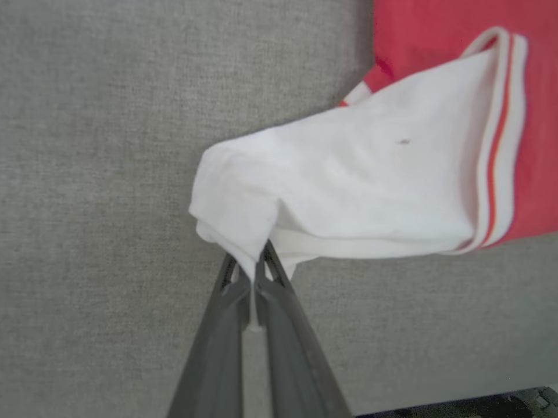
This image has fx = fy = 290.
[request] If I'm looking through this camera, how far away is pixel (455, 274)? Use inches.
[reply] 5.3
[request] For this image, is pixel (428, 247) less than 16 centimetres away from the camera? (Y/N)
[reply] Y.
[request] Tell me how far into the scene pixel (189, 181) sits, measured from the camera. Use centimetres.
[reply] 10.9
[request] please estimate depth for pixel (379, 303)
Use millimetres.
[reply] 128
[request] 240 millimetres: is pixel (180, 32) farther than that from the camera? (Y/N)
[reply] N.
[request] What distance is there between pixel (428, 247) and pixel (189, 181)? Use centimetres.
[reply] 10.1
